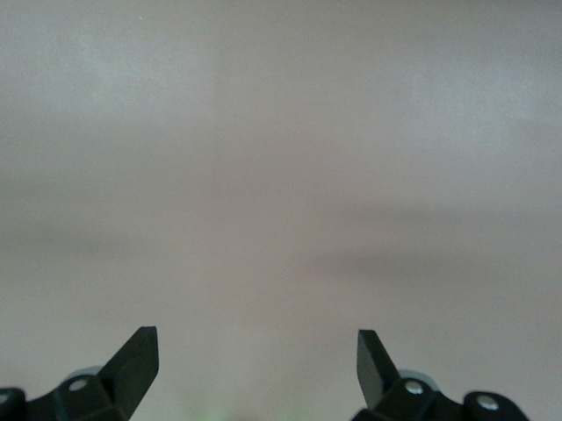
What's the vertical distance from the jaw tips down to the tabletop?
roughly 15.3 in
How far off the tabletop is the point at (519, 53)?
roughly 0.0 in
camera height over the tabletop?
roughly 21.0 in
